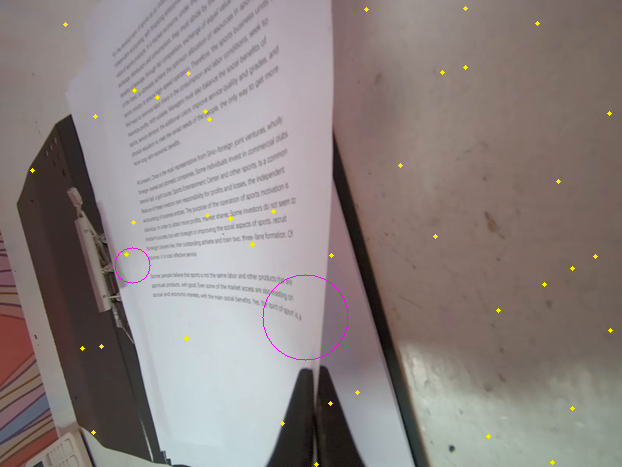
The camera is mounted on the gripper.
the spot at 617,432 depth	7.7cm
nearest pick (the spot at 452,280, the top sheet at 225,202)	the spot at 452,280
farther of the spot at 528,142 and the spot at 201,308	the spot at 201,308
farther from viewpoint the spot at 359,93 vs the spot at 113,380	the spot at 113,380
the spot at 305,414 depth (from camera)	7.0cm
